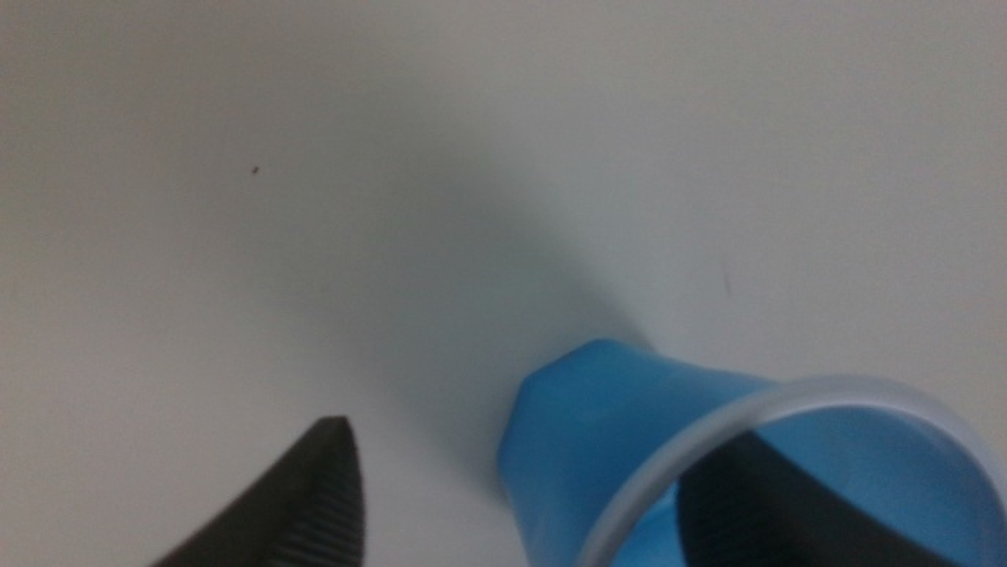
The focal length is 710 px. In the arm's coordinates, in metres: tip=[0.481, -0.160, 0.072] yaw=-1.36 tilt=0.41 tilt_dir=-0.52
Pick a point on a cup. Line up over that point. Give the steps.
Cup: at (630, 433)
Going straight down, the gripper lands at: (475, 401)
Gap right in the image ~ 0.020 m
Gap up in the image ~ 0.000 m
Image right, in the arm's axes = (cos(yaw), sin(yaw)) = (cos(-1.36), sin(-1.36)) = (0.209, -0.978)
Image up, in the arm's axes = (-sin(yaw), cos(yaw)) = (0.978, 0.209)
Move = gap right * image right + gap up * image up = 0.020 * (0.209, -0.978) + 0.000 * (0.978, 0.209) = (0.004, -0.020) m
New position = tip + move = (0.481, -0.160) + (0.004, -0.020) = (0.485, -0.180) m
Length of the move = sqrt(0.004**2 + (-0.020)**2) = 0.02040 m
Already lined up (within 0.02 m)? 0.02040 >= 0.02, so no
